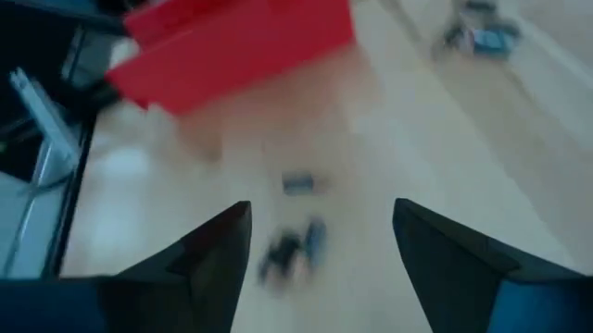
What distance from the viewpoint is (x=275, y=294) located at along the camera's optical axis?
234 millimetres

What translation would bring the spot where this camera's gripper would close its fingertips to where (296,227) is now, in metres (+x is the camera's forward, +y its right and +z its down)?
(0.147, -0.009, 0.036)

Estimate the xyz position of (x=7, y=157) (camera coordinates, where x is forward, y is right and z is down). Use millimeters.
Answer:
(510, -499, -10)

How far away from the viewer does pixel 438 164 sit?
23.8 cm

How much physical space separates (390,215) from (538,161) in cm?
11.2

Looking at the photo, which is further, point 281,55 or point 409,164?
point 281,55

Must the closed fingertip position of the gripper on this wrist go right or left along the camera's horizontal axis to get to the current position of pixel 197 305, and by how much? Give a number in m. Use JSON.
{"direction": "left", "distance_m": 0.031}

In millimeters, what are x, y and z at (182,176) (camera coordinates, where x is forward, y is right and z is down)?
(339, -129, 14)

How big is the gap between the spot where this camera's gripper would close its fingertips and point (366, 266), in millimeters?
132

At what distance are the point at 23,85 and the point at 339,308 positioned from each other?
1.680 feet

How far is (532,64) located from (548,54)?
16 millimetres

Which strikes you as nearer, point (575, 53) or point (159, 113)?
point (575, 53)

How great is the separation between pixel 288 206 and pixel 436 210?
4.80 inches

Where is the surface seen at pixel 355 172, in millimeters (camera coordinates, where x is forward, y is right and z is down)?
(262, 52, 8)

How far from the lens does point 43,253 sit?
0.36 metres

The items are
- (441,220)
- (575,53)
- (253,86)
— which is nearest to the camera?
(441,220)

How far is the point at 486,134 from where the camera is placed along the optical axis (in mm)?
235

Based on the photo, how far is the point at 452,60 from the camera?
28.2 centimetres

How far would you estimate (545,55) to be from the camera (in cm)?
25.0

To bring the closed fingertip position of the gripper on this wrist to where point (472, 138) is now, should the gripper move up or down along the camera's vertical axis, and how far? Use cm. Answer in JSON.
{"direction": "up", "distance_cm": 3.9}

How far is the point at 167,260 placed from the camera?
2.42 inches

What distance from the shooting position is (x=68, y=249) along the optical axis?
349 mm

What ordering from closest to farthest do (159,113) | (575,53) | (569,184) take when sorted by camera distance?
(569,184)
(575,53)
(159,113)

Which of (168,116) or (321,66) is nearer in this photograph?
(321,66)

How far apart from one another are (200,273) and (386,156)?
22.2 centimetres

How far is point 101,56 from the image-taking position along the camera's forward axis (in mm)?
576

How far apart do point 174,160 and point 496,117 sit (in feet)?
1.09
